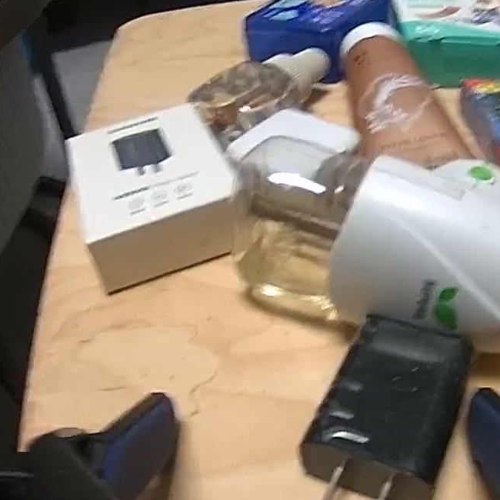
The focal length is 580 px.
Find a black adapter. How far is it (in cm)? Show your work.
Location: (376, 438)
Edges: (318, 408), (445, 448)
Size in pixels = sqrt((445 - 318)^2 + (448 - 408)^2) = 133 px
Physical size: about 2.9 cm
Depth = focal length * physical size / size in pixels = 580 * 2.9 / 133 = 12.6 cm
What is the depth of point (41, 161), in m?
0.500
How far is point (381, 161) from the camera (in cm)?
13.3
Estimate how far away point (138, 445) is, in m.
0.107
